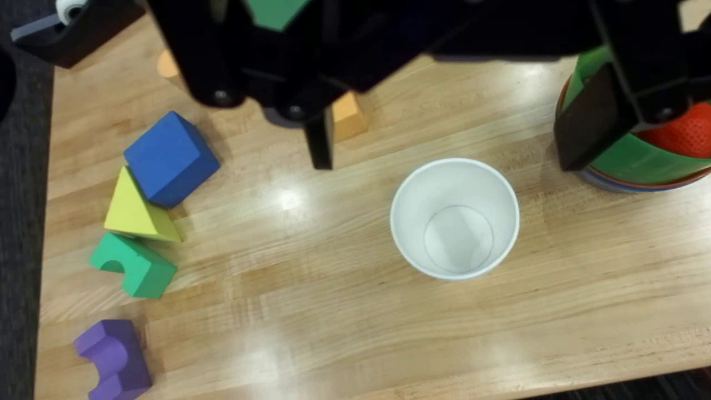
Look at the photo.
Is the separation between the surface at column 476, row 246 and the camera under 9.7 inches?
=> no
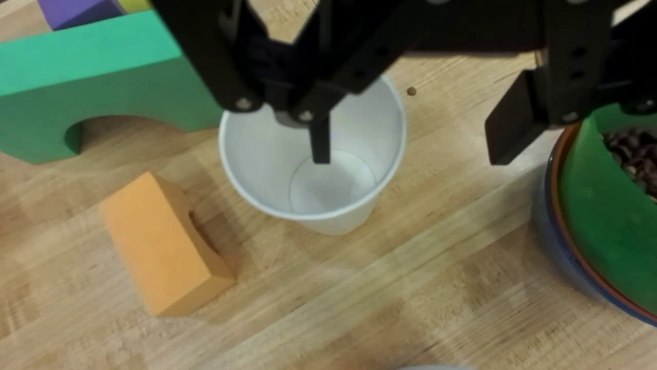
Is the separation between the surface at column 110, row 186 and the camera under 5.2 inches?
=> no
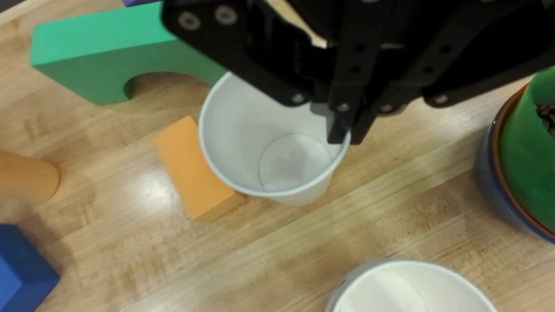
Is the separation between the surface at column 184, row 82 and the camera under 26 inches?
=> yes
